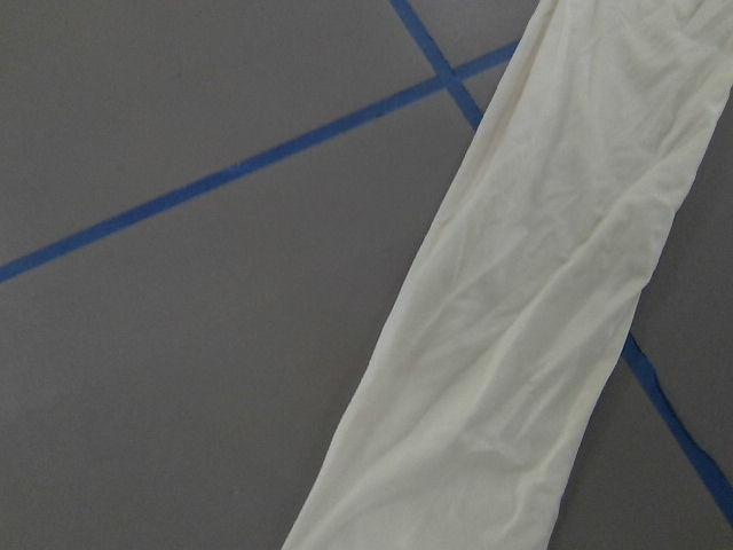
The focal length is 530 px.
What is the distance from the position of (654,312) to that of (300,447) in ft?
0.603

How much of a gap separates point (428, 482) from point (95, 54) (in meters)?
0.321

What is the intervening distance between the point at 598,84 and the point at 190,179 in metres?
0.235

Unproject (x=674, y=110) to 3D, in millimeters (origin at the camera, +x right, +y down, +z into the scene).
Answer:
(169, -92, 293)

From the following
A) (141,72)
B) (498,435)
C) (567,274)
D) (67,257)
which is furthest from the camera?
(141,72)

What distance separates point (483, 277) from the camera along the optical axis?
0.265m

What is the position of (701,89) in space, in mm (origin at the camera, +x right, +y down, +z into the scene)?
(186, -105, 294)

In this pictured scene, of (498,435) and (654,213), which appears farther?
(654,213)

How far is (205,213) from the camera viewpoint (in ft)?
0.968

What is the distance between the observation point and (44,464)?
0.847ft

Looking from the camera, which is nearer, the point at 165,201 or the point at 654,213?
the point at 654,213

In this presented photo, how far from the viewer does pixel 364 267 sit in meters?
0.279

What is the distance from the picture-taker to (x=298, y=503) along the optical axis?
24.5 centimetres

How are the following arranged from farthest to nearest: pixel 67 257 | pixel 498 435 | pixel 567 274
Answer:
pixel 67 257 → pixel 567 274 → pixel 498 435

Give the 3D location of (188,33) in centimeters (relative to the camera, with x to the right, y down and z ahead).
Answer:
(-11.3, -15.4, 33.6)

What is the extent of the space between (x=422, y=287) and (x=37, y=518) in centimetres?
21.4

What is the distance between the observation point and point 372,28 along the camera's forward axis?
1.073ft

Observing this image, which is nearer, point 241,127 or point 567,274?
point 567,274

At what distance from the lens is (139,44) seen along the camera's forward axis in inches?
13.21

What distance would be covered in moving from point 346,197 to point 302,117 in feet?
0.193

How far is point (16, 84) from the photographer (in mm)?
332

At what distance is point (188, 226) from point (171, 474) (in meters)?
0.129

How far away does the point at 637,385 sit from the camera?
251 millimetres
